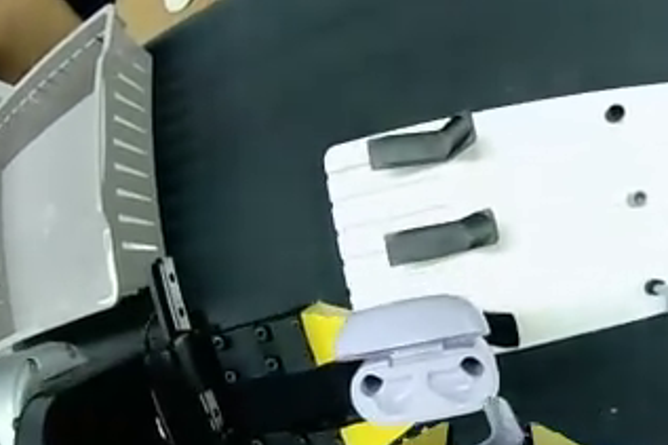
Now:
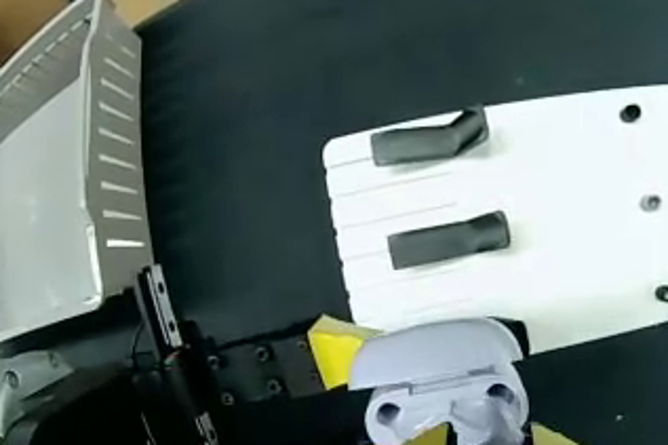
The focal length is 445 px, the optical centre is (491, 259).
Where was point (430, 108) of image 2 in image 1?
[425, 115]
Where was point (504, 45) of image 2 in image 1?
[493, 53]
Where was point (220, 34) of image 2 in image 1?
[226, 50]
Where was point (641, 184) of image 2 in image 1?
[627, 181]
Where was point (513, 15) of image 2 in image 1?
[501, 25]
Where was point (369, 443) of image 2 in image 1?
[357, 417]
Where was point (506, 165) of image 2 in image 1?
[495, 167]
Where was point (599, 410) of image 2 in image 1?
[593, 403]
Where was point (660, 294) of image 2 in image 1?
[649, 287]
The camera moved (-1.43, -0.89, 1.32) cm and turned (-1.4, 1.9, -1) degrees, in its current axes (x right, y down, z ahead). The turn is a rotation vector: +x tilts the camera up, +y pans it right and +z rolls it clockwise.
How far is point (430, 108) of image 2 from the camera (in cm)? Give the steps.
Match in image 1: (425, 115)
Lens distortion: too large to triangulate
Estimated depth ≈ 27.9 cm
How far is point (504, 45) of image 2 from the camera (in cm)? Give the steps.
Match in image 1: (493, 53)
Lens distortion: too large to triangulate
Estimated depth ≈ 28.0 cm
